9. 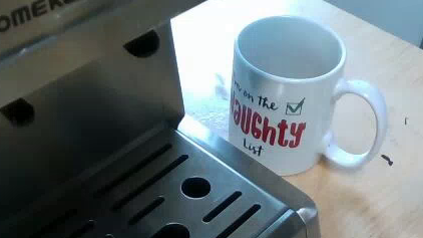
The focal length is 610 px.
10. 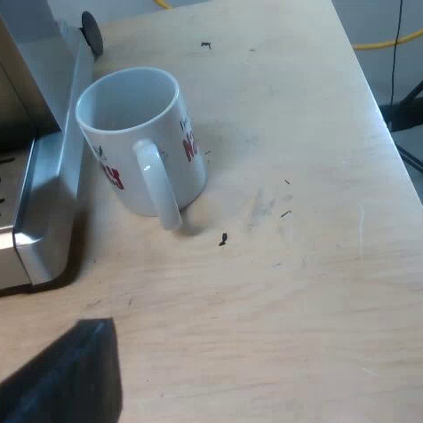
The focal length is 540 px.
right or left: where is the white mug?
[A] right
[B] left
B
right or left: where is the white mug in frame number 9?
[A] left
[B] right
B
